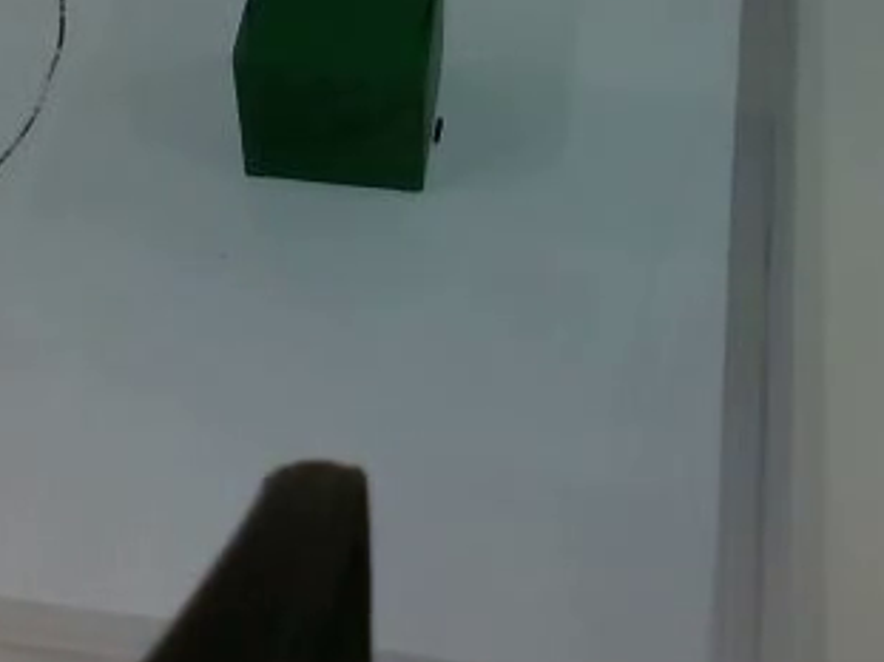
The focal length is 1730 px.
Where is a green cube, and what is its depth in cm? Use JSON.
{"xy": [342, 58], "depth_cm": 43.0}
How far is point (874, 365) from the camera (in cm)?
43.8
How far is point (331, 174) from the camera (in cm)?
46.3
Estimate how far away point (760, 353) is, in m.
0.44
